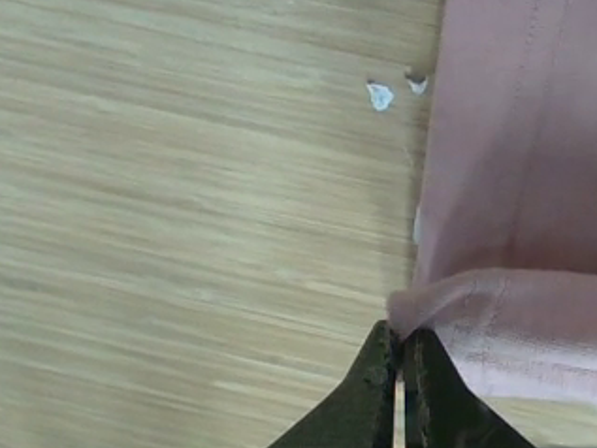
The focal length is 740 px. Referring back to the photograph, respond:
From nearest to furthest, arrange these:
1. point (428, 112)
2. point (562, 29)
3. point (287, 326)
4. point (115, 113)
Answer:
point (562, 29), point (428, 112), point (115, 113), point (287, 326)

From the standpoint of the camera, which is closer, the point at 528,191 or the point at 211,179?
the point at 528,191

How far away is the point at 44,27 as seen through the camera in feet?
0.645

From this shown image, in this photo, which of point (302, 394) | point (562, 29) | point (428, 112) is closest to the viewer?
point (562, 29)

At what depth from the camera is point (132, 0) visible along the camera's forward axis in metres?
0.184

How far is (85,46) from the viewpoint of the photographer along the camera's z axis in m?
0.197

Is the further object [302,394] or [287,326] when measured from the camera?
[302,394]

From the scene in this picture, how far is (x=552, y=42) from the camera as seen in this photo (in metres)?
0.157

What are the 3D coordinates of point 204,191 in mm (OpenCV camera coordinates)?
(-26, -9, 220)

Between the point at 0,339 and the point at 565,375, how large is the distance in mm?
218

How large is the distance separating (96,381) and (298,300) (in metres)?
0.113

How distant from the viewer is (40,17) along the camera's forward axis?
0.195 meters

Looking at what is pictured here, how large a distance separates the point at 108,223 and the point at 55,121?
0.123 feet

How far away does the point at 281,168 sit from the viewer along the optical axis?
206 mm

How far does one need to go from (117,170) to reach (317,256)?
0.062 m

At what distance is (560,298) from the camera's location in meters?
0.184

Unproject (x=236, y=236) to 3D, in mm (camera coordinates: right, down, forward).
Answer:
(-18, 4, 229)

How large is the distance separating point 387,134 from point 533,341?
0.218ft

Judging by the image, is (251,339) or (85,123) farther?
(251,339)

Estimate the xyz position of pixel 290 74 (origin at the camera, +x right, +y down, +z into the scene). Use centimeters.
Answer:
(-0.1, -3.6, 18.4)

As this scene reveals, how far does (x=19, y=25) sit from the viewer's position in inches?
7.82

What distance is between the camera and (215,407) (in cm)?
30.0

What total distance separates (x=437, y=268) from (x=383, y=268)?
0.069 ft
